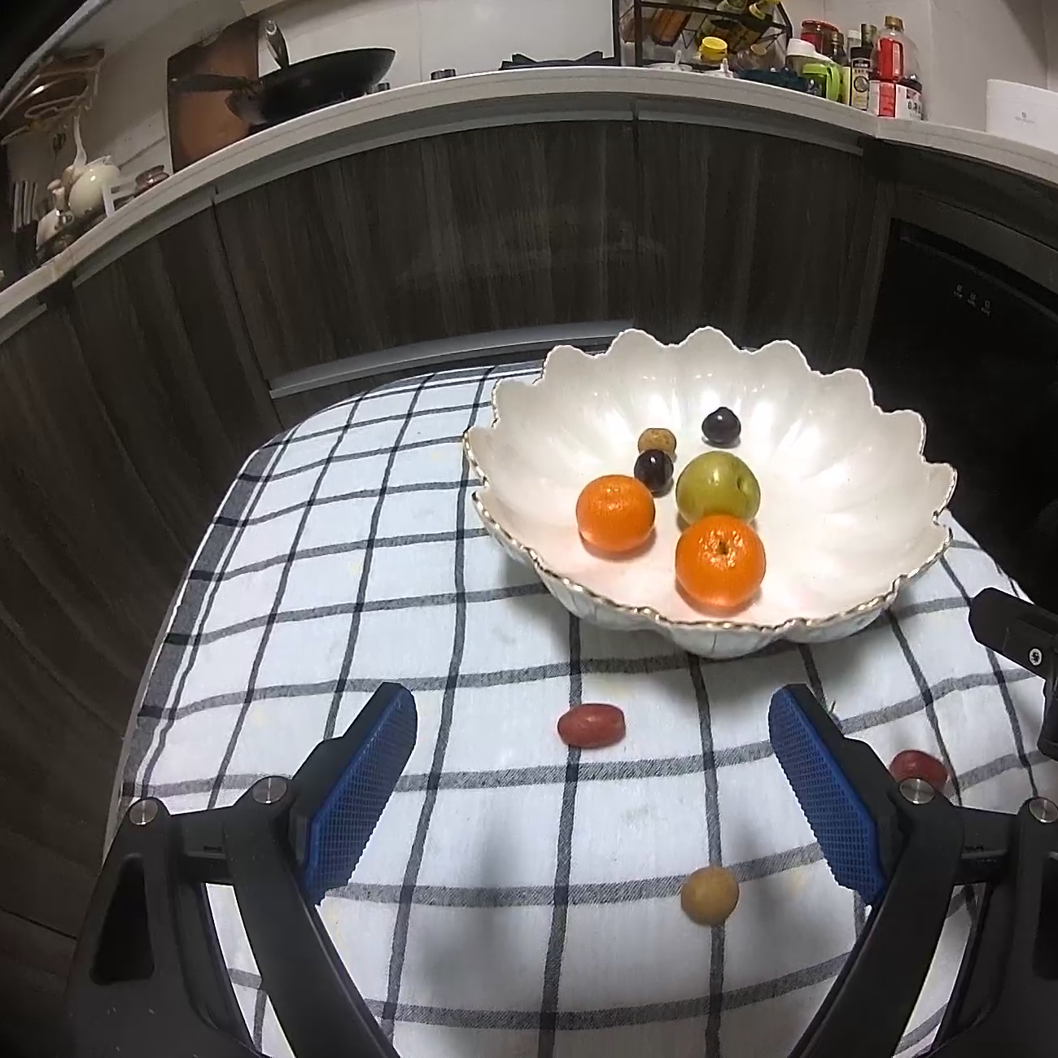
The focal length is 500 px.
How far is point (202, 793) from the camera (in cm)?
17.6
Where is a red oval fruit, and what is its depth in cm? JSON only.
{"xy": [596, 725], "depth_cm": 20.5}
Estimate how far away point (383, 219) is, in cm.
51.2
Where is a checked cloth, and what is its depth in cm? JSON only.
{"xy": [509, 912], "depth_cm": 15.7}
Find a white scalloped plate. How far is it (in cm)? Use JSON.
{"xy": [853, 501], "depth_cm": 29.8}
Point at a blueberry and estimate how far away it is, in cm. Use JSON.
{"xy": [722, 427], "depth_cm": 34.5}
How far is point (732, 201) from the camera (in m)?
0.557
